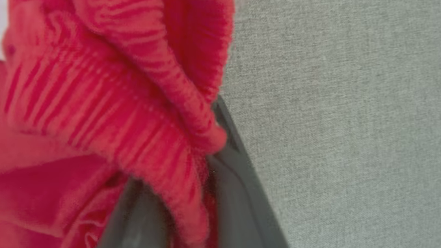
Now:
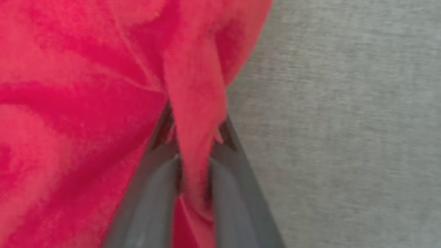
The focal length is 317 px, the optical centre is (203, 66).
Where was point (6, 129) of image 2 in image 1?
out of view
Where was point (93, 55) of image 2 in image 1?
out of view
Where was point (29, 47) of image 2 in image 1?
out of view
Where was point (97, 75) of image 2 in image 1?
out of view
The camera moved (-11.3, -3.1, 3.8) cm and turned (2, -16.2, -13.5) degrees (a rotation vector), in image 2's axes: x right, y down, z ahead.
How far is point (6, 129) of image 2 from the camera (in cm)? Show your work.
Match in image 1: out of view, so can't triangulate
Depth by eye ≈ 12.1 cm
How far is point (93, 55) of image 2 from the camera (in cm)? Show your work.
Match in image 1: out of view, so can't triangulate
Depth by eye ≈ 11.7 cm
